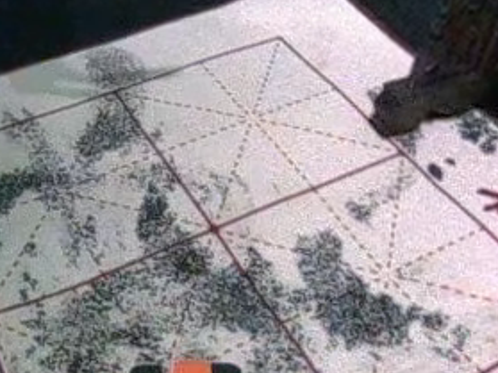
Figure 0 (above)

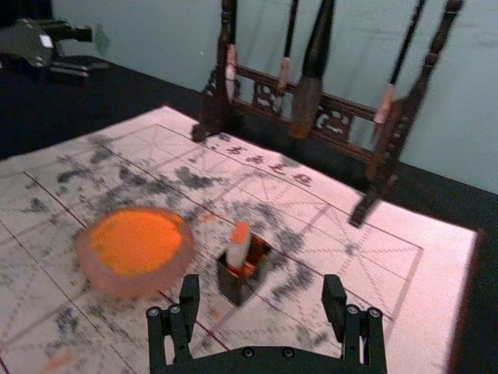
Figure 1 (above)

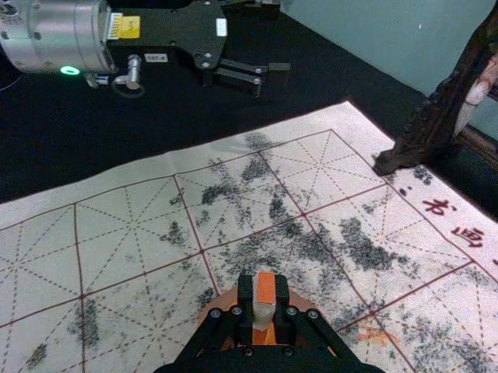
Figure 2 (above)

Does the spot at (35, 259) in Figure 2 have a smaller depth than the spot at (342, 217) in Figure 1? yes
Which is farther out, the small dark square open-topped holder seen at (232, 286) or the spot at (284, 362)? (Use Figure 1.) small dark square open-topped holder seen at (232, 286)
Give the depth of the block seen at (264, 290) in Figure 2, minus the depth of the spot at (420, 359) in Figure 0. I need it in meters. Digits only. -0.117
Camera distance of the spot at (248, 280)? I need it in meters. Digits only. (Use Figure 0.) 0.276
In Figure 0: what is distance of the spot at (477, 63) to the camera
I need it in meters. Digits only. 0.329
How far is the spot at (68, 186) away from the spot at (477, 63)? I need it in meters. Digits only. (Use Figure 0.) 0.191
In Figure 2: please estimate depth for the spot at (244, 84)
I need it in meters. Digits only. 0.242
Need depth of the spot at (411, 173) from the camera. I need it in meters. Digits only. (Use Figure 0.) 0.320
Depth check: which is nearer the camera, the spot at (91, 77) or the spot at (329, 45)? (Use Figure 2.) spot at (91, 77)
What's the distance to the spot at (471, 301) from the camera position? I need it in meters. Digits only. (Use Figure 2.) 0.222
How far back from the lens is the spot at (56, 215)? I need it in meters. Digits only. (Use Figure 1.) 0.303
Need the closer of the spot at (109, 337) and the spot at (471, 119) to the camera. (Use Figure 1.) spot at (109, 337)
